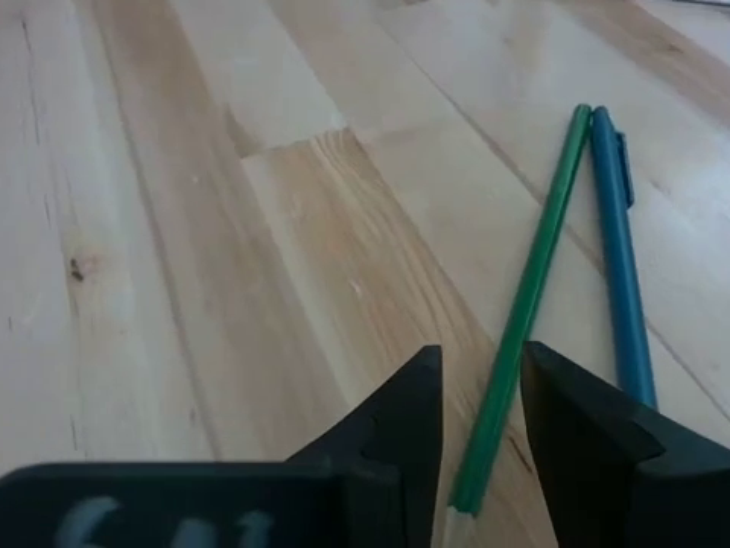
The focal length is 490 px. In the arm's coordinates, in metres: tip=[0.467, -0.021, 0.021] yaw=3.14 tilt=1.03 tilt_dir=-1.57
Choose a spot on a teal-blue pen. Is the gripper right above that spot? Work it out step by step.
Teal-blue pen: at (622, 261)
Going straight down, the gripper lands at: (474, 408)
Offset right in the image ≈ 0.049 m
Offset up in the image ≈ 0.048 m
Image right, in the arm's axes = (cos(yaw), sin(yaw)) = (cos(3.14), sin(3.14)) = (-1.000, 0.002)
Image up, in the arm's axes = (-sin(yaw), cos(yaw)) = (-0.002, -1.000)
Move = offset right · image right + offset up · image up = 0.049 · (-1.000, 0.002) + 0.048 · (-0.002, -1.000) = (-0.049, -0.048) m
Target = tip + move = (0.467, -0.021) + (-0.049, -0.048) = (0.418, -0.069) m
Distance to move = √((-0.049)² + (-0.048)²) = 0.069 m
Lined up (within 0.02 m)? 0.069 ≥ 0.02, so no
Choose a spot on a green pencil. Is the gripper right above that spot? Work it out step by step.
Green pencil: at (528, 289)
Going straight down, the gripper lands at: (474, 408)
Offset right in the image ≈ 0.018 m
Offset up in the image ≈ 0.038 m
Image right, in the arm's axes = (cos(yaw), sin(yaw)) = (cos(3.14), sin(3.14)) = (-1.000, 0.002)
Image up, in the arm's axes = (-sin(yaw), cos(yaw)) = (-0.002, -1.000)
Move = offset right · image right + offset up · image up = 0.018 · (-1.000, 0.002) + 0.038 · (-0.002, -1.000) = (-0.018, -0.038) m
Target = tip + move = (0.467, -0.021) + (-0.018, -0.038) = (0.449, -0.059) m
Distance to move = √((-0.018)² + (-0.038)²) = 0.042 m
Lined up (within 0.02 m)? 0.042 ≥ 0.02, so no
